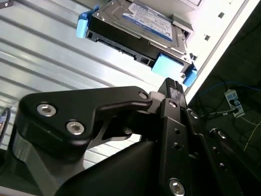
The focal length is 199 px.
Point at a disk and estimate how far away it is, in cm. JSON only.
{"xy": [142, 23], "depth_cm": 21.1}
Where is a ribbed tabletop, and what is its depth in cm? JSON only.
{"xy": [45, 55], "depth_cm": 35.3}
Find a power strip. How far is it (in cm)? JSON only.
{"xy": [232, 103], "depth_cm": 136.2}
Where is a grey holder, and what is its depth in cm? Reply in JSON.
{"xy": [181, 24], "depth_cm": 28.0}
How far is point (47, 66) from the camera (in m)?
0.364
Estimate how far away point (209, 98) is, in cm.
136.8
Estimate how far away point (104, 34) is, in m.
0.178
